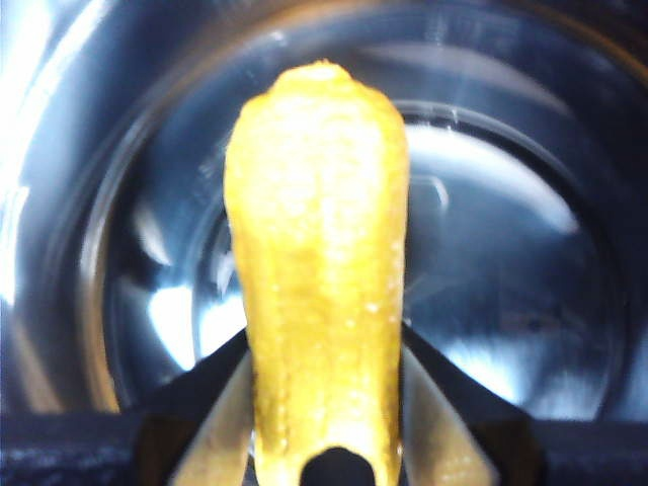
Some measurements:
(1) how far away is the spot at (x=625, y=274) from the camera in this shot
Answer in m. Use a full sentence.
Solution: The picture puts the spot at (x=625, y=274) at a depth of 0.138 metres.
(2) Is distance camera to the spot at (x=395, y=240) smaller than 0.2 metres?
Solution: Yes
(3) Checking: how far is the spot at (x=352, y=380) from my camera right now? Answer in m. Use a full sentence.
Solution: The estimated depth of the spot at (x=352, y=380) from the camera is 0.093 metres.
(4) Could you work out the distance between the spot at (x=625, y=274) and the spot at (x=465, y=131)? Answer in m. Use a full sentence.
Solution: A straight line from the spot at (x=625, y=274) to the spot at (x=465, y=131) would be 0.065 metres long.
